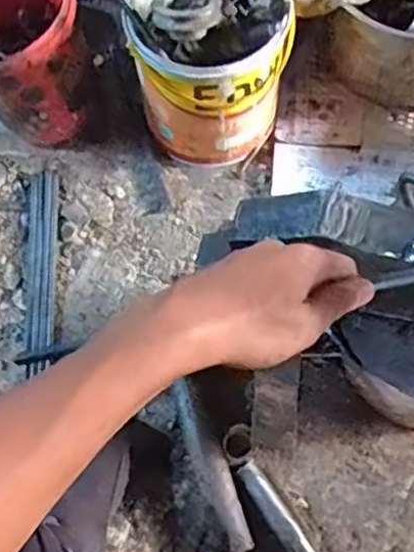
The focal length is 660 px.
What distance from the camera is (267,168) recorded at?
2.837 feet

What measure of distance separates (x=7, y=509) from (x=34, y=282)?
534 mm

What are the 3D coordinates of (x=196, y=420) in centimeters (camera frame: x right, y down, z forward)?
(-1.1, 15.3, 69.4)

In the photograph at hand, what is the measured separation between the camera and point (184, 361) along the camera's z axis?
0.334 m

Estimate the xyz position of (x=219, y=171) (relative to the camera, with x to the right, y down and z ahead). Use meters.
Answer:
(0.016, -0.135, 0.868)

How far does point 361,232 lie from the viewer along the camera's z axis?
0.448 meters

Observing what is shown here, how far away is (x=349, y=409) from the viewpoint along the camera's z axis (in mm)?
739

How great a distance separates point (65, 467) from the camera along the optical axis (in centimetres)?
30.6

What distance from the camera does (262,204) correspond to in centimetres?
48.6

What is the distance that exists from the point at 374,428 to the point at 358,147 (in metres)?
0.364

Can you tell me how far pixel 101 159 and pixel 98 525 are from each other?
464 mm

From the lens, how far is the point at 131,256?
0.825m

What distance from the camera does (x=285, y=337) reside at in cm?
35.9

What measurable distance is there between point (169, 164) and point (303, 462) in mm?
411

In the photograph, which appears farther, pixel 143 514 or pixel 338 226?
pixel 143 514

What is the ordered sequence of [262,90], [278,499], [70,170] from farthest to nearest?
1. [70,170]
2. [262,90]
3. [278,499]

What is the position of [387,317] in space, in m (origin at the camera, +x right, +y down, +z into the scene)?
(0.158, 0.037, 0.585)

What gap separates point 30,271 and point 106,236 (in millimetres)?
104

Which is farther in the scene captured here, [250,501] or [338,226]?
[250,501]

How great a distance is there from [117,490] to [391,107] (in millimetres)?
589

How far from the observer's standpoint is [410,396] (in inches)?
23.05

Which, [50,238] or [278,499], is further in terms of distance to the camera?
[50,238]

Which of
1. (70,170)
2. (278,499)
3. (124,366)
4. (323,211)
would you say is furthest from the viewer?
(70,170)
